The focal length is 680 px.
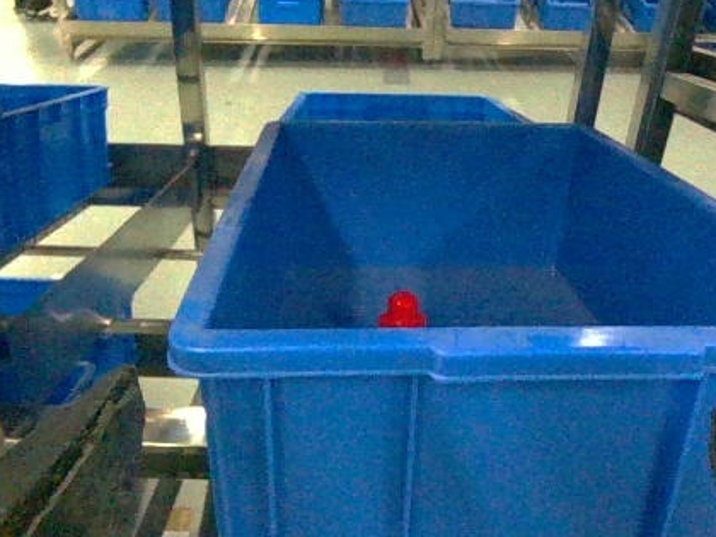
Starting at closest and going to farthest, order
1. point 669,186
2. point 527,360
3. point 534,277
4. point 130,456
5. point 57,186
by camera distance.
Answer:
point 130,456, point 527,360, point 669,186, point 534,277, point 57,186

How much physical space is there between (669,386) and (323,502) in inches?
6.79

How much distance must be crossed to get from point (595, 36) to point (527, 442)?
0.872 m

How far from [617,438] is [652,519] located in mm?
58

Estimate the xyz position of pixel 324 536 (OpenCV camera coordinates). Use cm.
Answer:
(-1.7, 13.6, 35.2)

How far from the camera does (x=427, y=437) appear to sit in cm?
31.9

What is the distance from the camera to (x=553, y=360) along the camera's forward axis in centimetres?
28.8

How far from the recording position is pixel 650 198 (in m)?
0.565

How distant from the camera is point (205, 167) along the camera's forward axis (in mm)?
1142

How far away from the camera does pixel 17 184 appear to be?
0.824 meters

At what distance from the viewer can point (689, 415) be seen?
12.46 inches

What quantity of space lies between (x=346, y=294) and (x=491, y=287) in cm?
15.8

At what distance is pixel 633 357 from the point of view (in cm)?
29.0

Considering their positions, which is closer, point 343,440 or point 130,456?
point 130,456

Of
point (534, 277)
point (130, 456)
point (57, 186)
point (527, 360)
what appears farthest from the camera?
point (57, 186)

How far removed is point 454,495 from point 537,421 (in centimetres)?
5.8

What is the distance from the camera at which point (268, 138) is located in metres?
0.659

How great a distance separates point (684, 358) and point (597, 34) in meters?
0.861

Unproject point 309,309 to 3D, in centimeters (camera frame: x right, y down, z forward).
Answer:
(-4.8, 4.0, 68.7)

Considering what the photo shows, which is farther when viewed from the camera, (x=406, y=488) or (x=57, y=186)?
(x=57, y=186)

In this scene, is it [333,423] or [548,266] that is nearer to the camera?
[333,423]

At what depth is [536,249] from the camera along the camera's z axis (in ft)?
2.559

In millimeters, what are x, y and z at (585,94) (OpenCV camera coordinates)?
(362, -277, 1067)
